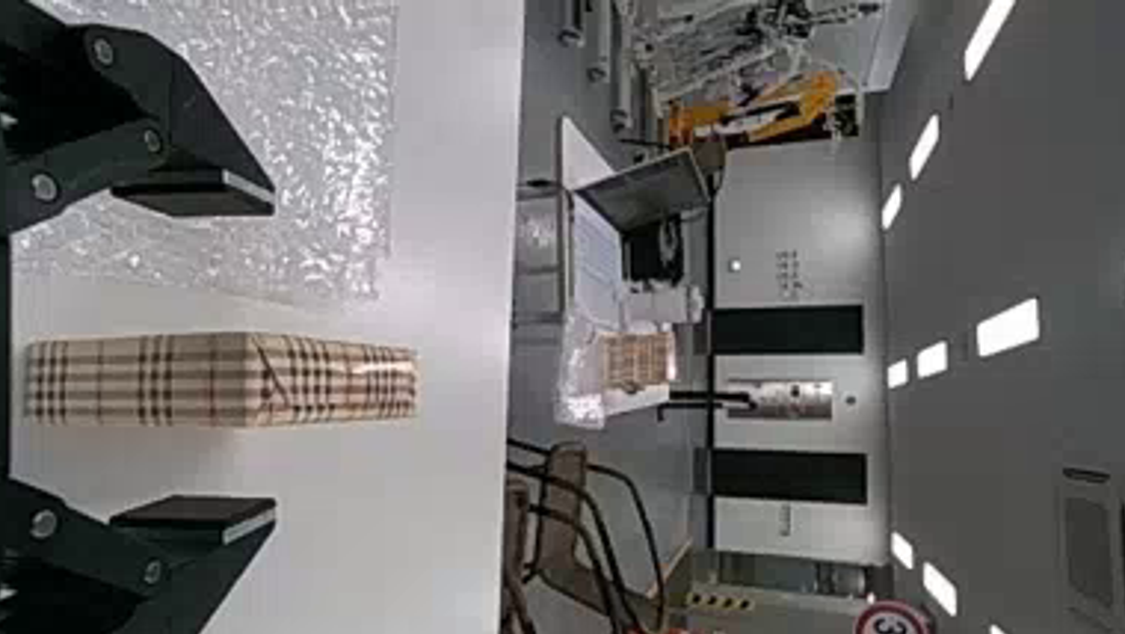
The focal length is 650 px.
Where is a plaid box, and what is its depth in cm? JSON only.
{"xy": [196, 377], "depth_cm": 20.6}
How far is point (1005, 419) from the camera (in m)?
4.81
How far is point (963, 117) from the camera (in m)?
5.72
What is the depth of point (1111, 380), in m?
3.31
